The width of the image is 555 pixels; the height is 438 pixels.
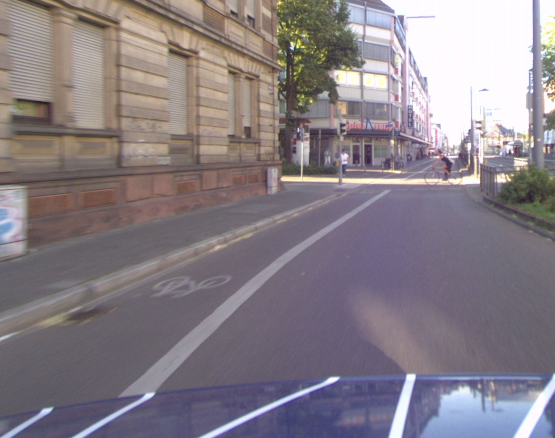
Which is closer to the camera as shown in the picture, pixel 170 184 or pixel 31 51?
pixel 31 51

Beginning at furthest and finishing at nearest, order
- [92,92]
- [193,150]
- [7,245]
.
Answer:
[193,150]
[92,92]
[7,245]

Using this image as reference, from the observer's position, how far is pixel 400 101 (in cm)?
4640

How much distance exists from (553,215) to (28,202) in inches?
361

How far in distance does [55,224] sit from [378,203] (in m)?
8.37

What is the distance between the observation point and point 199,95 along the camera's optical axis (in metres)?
12.4

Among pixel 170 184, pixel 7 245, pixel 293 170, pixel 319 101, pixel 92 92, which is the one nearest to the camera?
pixel 7 245

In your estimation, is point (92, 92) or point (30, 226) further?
point (92, 92)

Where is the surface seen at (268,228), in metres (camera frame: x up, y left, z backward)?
(-0.19, 0.06, -10.40)

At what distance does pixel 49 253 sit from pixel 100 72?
3647 mm

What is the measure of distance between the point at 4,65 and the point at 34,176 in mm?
1790

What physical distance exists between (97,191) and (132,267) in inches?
113

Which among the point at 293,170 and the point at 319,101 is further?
the point at 319,101

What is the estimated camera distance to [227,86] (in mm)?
14230

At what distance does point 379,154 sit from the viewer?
43.4 m

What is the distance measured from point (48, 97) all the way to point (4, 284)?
11.6ft

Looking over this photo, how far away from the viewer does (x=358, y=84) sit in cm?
4127

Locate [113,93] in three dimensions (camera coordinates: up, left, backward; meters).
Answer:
(2.57, 3.07, -9.86)

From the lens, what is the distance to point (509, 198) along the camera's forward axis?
9385mm

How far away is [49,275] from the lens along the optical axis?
7.15 m

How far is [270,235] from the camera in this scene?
32.4ft

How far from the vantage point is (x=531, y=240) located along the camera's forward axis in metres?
7.19

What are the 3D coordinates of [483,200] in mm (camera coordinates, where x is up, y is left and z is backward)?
(481, -6936, -13583)
